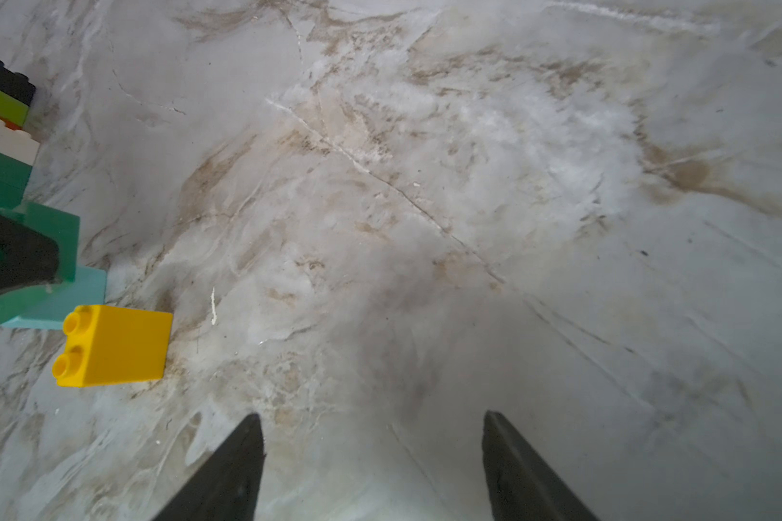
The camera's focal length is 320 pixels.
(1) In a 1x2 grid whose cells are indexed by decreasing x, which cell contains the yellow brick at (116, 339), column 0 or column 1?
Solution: column 1
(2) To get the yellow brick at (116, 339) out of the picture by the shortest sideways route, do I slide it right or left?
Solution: left
